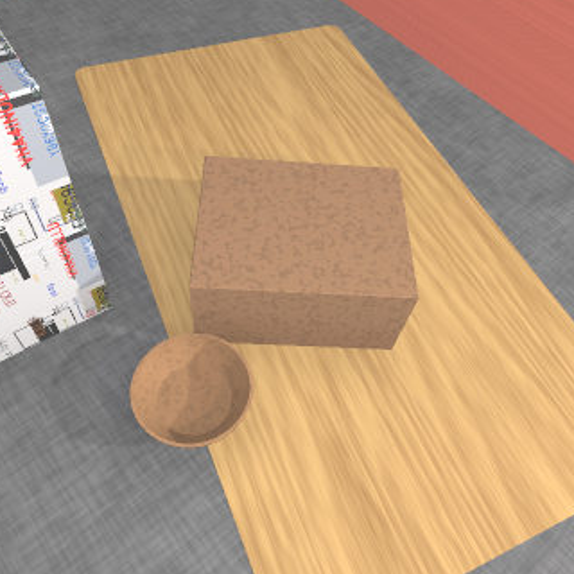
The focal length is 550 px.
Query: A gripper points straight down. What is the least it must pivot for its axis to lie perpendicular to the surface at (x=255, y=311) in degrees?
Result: 90
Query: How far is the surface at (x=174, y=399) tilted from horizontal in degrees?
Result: 0
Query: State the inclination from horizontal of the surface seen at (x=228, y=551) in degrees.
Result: 0
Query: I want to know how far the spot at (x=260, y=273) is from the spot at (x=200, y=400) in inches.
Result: 3.9
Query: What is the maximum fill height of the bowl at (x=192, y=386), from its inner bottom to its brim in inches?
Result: 0.8
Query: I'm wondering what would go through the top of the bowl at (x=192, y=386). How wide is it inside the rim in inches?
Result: 3.0
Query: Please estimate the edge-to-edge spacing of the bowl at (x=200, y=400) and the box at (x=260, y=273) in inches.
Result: 0.3
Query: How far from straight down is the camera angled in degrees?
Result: 34
